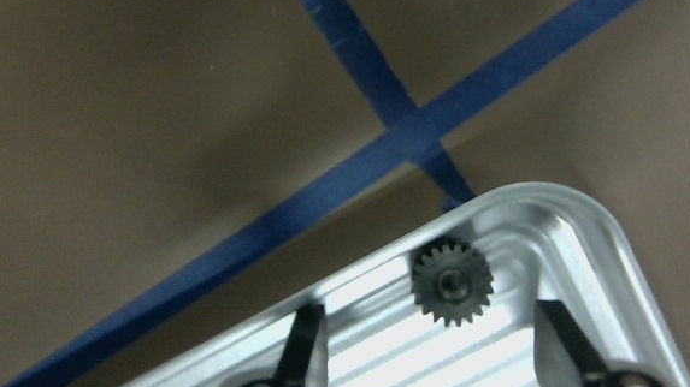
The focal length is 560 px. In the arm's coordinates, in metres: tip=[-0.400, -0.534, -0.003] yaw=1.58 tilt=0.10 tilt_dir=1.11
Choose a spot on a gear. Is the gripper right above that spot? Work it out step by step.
Gear: pixel (450, 273)
Where the gripper would land: (426, 323)
Offset right in the picture: about 0.005 m
Offset up in the picture: about 0.020 m
Picture right, in the arm's axes = (cos(yaw), sin(yaw)) = (cos(1.58), sin(1.58)) = (-0.009, 1.000)
Picture up, in the arm's axes = (-sin(yaw), cos(yaw)) = (-1.000, -0.009)
Move = offset right * picture right + offset up * picture up = 0.005 * (-0.009, 1.000) + 0.020 * (-1.000, -0.009) = (-0.020, 0.005) m
Goal = tip + move = (-0.400, -0.534) + (-0.020, 0.005) = (-0.420, -0.529) m
Distance to move = sqrt((-0.020)^2 + 0.005^2) = 0.021 m
Lined up (within 0.02 m)? 0.021 >= 0.02, so no
